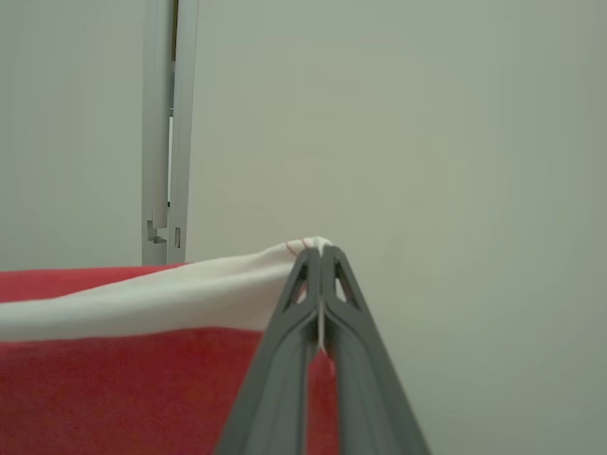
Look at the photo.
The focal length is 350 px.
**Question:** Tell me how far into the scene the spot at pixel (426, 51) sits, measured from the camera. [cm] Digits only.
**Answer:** 49.7

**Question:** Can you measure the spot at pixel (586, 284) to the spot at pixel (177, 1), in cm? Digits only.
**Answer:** 76.8

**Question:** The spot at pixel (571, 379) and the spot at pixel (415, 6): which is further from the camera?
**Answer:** spot at pixel (571, 379)

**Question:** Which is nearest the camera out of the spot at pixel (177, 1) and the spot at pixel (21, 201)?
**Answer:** spot at pixel (177, 1)

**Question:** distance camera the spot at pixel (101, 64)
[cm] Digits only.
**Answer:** 53.9

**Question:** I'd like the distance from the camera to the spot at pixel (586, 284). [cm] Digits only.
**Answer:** 55.1

